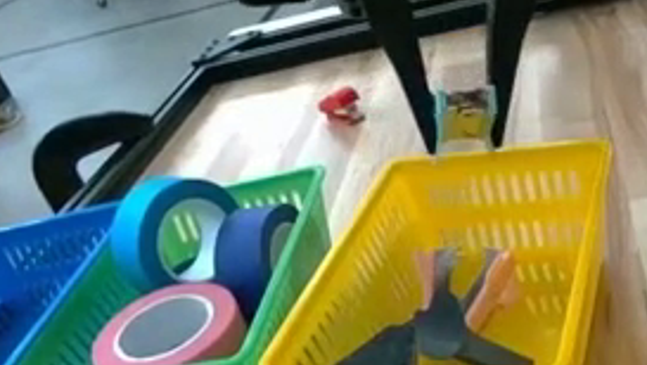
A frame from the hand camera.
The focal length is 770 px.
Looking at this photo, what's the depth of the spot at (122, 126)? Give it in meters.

around 0.686 m

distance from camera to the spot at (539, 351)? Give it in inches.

around 12.4 in

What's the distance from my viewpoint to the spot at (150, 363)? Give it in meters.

around 0.320 m

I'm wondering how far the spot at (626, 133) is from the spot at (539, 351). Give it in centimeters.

around 19.7 cm

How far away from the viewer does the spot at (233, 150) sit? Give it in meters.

around 0.646 m

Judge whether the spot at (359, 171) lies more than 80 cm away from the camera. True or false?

false

